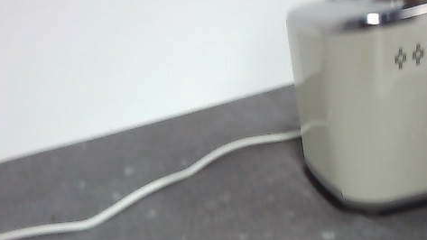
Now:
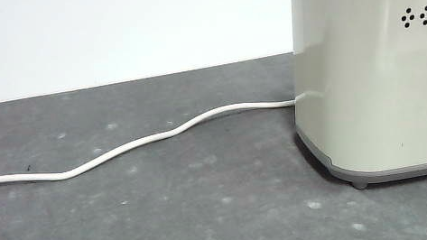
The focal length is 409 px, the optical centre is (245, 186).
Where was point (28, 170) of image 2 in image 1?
[52, 220]
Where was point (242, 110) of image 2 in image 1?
[252, 146]
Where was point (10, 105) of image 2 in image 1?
[32, 157]
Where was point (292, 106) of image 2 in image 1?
[300, 139]
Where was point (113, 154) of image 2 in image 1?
[132, 198]
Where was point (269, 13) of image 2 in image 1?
[271, 48]
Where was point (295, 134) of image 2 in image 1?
[305, 166]
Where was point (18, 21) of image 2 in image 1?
[35, 79]
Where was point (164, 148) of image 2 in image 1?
[180, 189]
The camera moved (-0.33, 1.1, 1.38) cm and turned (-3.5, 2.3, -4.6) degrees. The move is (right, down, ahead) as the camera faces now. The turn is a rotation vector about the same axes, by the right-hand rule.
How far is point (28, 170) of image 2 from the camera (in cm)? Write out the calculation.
Match in image 1: (52, 220)
Lens distortion: small
Without the rotation = (52, 220) rotated by (3.5, -2.3, 4.6) degrees = (31, 179)
Shift in y = 179 - 170 = 9 px, too small to triangulate
Estimated depth: about 47.4 cm
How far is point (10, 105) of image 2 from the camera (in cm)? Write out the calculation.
Match in image 1: (32, 157)
Lens distortion: small
Without the rotation = (32, 157) rotated by (3.5, -2.3, 4.6) degrees = (13, 113)
Shift in y = 113 - 105 = 8 px, too small to triangulate
Estimated depth: about 67.9 cm
